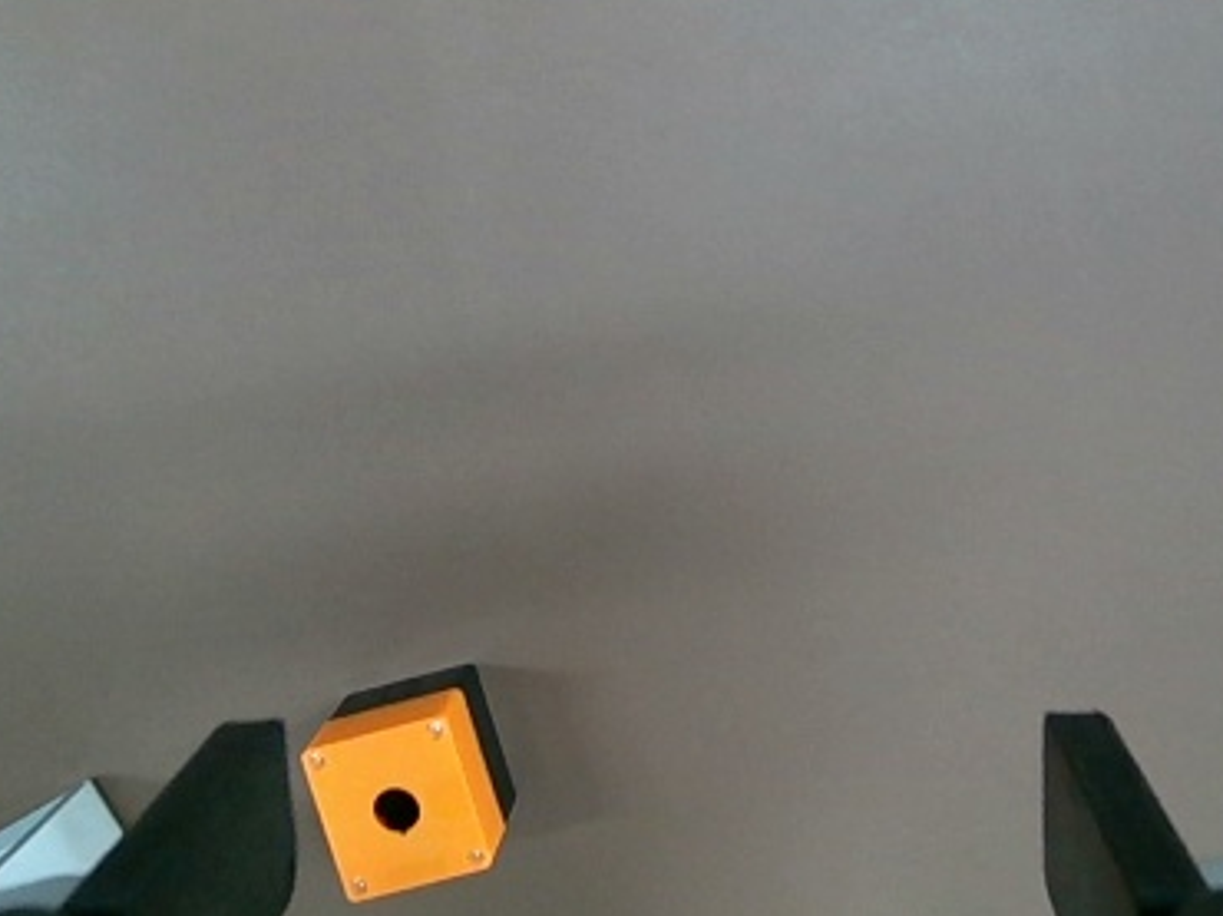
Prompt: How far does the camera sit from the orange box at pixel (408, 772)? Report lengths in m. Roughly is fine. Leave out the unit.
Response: 0.59

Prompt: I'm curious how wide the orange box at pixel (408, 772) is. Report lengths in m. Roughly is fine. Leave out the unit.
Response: 0.09

